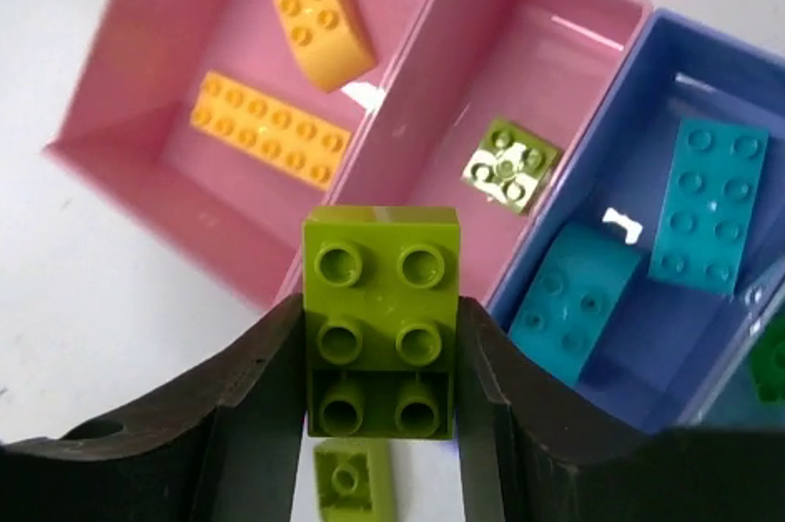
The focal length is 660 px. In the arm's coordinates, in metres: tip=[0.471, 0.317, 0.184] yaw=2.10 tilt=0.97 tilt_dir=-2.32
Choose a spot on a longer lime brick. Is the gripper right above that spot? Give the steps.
Longer lime brick: pixel (380, 265)
Going straight down, the gripper lands at: (381, 311)
Error right in the picture ~ 0.007 m
Error up in the picture ~ 0.011 m
Picture right, in the arm's axes = (cos(yaw), sin(yaw)) = (cos(2.10), sin(2.10)) = (-0.505, 0.863)
Picture up, in the arm's axes = (-sin(yaw), cos(yaw)) = (-0.863, -0.505)
Move = error right * picture right + error up * picture up = 0.007 * (-0.505, 0.863) + 0.011 * (-0.863, -0.505) = (-0.013, 0.000) m
New position = tip + move = (0.471, 0.317) + (-0.013, 0.000) = (0.458, 0.317) m
Distance to move = sqrt((-0.013)**2 + 0.000**2) = 0.013 m
Lined up (within 0.02 m)? 0.013 < 0.02, so yes
